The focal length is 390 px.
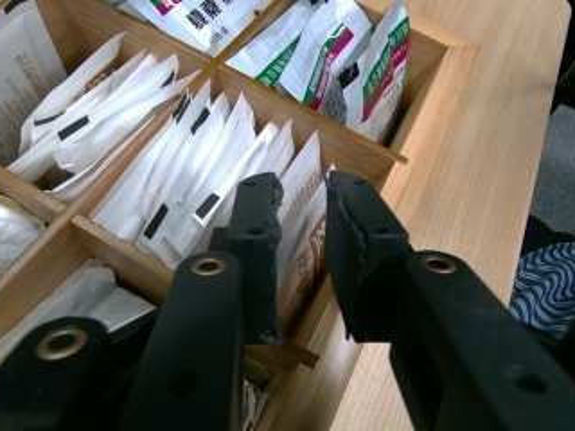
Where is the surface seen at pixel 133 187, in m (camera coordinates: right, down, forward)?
(-0.041, -0.007, 0.102)

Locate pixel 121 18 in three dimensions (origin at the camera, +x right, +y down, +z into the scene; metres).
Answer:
(-0.058, -0.069, 0.133)

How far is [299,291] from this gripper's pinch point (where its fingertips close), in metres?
0.022

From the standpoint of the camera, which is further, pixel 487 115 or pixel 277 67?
pixel 487 115

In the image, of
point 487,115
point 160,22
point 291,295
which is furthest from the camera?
point 487,115

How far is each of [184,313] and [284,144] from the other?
0.081 meters

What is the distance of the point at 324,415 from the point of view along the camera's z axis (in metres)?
0.087

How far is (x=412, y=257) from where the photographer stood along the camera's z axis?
75mm

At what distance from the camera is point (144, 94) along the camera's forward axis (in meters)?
0.123

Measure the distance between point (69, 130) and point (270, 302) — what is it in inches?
3.12

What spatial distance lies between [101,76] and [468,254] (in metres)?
0.187

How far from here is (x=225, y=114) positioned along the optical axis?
130 mm

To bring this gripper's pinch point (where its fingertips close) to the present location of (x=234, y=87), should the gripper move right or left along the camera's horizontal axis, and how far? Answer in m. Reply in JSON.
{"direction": "left", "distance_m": 0.024}

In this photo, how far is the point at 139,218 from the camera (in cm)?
10.0

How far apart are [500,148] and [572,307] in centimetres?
12.1

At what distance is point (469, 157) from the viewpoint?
23.8 cm

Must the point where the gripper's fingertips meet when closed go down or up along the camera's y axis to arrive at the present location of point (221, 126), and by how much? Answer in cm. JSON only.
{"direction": "up", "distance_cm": 3.0}

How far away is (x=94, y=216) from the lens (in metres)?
0.097

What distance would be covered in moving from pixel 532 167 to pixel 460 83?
0.128m

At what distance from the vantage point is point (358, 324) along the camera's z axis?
8.1 cm

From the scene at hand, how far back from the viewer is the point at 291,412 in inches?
3.38

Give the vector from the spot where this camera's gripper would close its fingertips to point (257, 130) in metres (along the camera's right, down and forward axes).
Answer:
(-0.017, -0.032, 0.024)

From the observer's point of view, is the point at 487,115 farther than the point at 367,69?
Yes

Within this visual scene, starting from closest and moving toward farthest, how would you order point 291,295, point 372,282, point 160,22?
1. point 372,282
2. point 291,295
3. point 160,22

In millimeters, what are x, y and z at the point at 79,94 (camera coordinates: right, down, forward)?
(-70, -41, 128)

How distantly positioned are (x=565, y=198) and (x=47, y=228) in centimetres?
134.9
